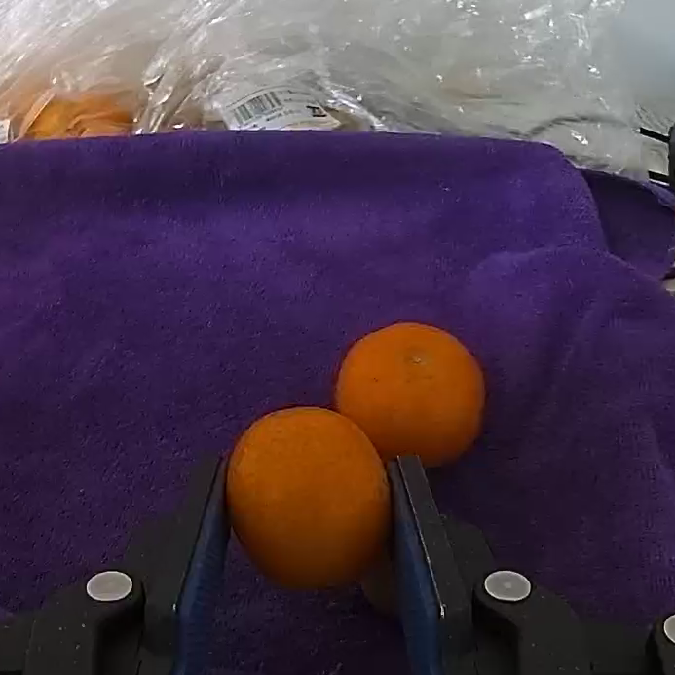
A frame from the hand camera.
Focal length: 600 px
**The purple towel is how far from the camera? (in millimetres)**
218 millimeters

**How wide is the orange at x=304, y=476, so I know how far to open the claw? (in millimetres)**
29 millimeters

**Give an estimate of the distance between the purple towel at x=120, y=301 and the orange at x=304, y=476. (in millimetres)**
140 millimeters

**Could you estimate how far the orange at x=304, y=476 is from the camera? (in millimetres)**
102 millimeters

